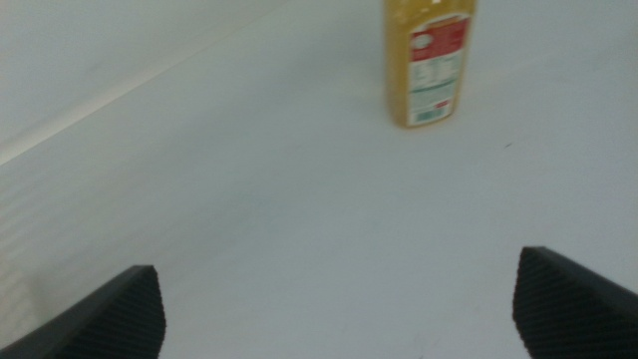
Quick one: depth of the spot at pixel (28,199)? Roughly is fine. -> 0.45 meters
Give me the range from the camera to the spot at pixel (412,147). Roughly is fine. -> 0.41 meters
Tell me the distance from the viewpoint to the spot at pixel (189,256). Roughly is fine. -> 0.39 meters
The spot at pixel (289,262) to the spot at pixel (412,147), how far? Roughly is fine. -> 0.15 meters
Find the real distance, not the image one, between the spot at pixel (28,199) and the spot at pixel (295,302). Roughly is fine. -> 0.30 meters
Could you work out the distance between the spot at pixel (189,256) and the spot at pixel (89,251)? Roughly is fine. -> 0.09 meters
Find the depth of the spot at pixel (295,302). Roughly is fine. -> 0.36 meters
